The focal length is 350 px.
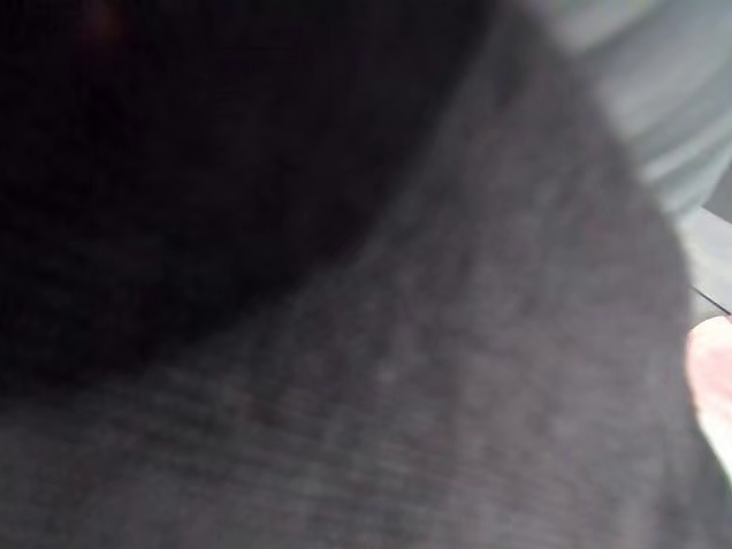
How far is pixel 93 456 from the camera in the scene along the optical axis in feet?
0.115

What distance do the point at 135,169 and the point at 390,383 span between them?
7.4 cm

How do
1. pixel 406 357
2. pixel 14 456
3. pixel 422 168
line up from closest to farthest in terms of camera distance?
pixel 14 456, pixel 406 357, pixel 422 168

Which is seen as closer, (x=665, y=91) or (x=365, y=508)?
(x=365, y=508)

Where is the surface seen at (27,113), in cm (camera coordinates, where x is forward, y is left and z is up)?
(3.7, 3.5, 1.7)

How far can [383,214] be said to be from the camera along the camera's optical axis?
8.3 cm

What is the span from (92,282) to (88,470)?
1.9 centimetres

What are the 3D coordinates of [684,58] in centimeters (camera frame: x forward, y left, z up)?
(8.9, -8.3, 5.6)

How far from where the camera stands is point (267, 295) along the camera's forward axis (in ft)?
0.208

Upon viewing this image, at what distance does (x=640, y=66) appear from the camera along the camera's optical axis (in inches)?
3.60

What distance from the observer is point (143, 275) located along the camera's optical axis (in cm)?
4.2

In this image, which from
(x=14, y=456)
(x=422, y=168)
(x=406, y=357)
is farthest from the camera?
(x=422, y=168)

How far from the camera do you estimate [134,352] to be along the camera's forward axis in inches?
1.56

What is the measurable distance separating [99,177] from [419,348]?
0.199 feet

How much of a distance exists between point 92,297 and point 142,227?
1.1 centimetres

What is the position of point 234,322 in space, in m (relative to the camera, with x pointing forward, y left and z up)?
(0.049, 0.018, -0.007)

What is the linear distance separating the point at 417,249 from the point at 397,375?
3.0cm

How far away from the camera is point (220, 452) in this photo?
0.042m

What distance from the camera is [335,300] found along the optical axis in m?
0.054

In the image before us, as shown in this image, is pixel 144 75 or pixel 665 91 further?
pixel 665 91

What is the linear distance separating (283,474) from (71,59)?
5.3 centimetres

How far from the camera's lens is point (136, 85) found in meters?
0.078

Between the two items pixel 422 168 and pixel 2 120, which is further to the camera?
pixel 422 168
